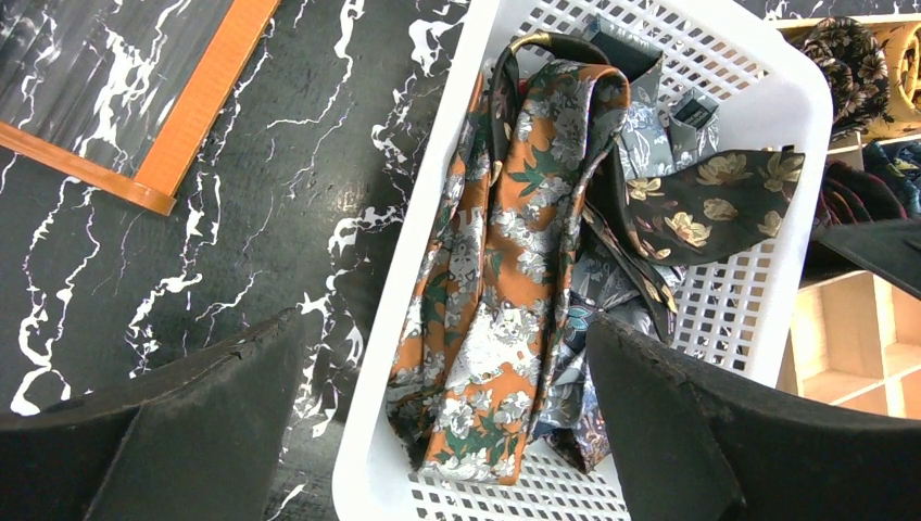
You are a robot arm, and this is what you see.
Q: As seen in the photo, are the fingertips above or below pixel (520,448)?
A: above
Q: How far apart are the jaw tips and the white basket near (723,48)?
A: 284 mm
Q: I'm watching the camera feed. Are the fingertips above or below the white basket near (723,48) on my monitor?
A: below
